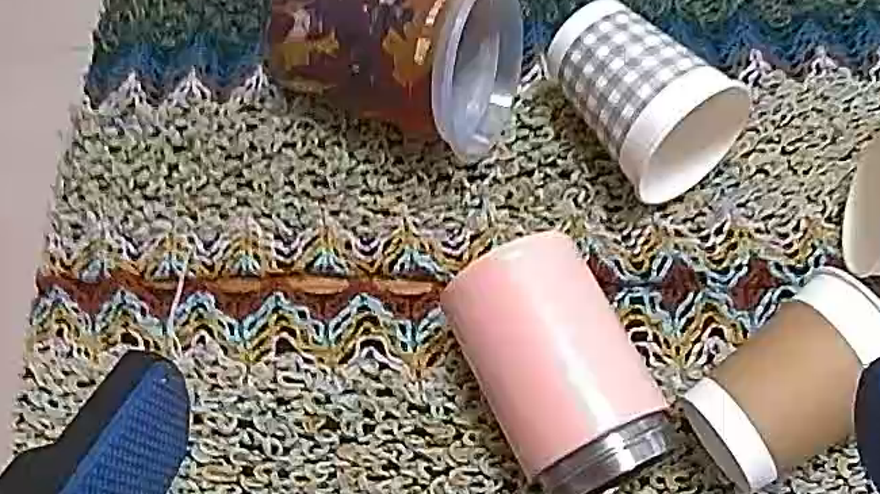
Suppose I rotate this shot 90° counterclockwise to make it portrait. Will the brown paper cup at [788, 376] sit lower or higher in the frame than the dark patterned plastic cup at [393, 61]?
higher

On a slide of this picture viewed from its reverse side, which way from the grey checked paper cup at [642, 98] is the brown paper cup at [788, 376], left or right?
left

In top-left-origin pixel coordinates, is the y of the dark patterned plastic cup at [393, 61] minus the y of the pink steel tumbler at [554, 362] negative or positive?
negative

